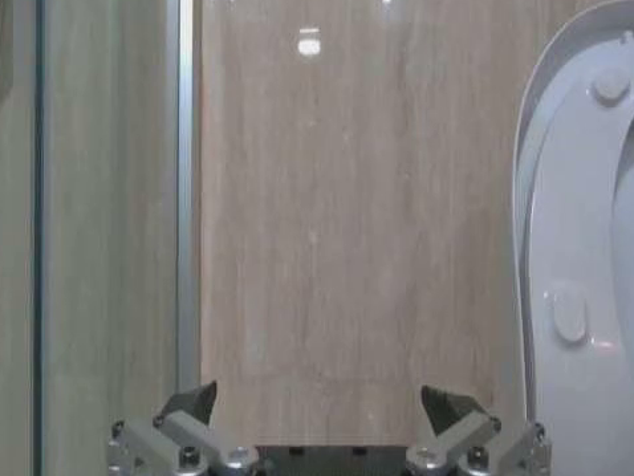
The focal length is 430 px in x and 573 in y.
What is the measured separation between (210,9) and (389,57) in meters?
0.307

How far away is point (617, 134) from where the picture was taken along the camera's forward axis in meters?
0.433

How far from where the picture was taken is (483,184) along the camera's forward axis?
726 mm

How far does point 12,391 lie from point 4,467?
0.130 ft

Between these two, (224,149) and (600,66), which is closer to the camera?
(600,66)

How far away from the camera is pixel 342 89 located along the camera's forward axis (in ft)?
2.411

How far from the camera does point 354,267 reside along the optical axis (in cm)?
71.2

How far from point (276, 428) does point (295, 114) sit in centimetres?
38.9

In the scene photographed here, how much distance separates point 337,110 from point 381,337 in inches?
11.45

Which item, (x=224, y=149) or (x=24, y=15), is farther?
(x=224, y=149)

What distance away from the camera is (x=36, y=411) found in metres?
0.323

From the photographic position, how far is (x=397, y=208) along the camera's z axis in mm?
721

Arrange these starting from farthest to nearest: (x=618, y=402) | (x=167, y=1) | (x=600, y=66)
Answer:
(x=167, y=1) → (x=600, y=66) → (x=618, y=402)

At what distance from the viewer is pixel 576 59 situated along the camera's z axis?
0.463m

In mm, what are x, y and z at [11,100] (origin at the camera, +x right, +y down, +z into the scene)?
(-220, -74, 309)

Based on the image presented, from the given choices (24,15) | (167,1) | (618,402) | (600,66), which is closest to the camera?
(24,15)

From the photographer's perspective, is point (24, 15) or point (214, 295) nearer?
point (24, 15)

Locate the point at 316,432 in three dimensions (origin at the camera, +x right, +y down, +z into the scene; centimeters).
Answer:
(-0.1, 23.9, 69.1)

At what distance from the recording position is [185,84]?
2.270 feet

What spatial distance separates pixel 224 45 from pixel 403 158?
1.091 ft

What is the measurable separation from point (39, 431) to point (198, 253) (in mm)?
395

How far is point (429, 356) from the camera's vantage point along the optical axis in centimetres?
70.3

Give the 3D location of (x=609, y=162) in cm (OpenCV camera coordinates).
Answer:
(28.2, -5.4, 42.6)
